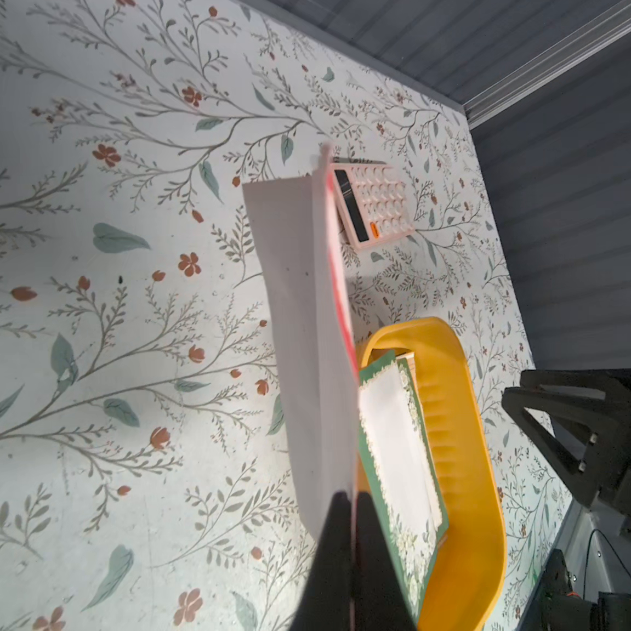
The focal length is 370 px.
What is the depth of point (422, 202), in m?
0.516
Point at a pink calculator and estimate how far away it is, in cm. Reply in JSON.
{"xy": [374, 211], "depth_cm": 40.4}
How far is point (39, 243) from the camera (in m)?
0.203
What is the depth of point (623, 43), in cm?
60.6
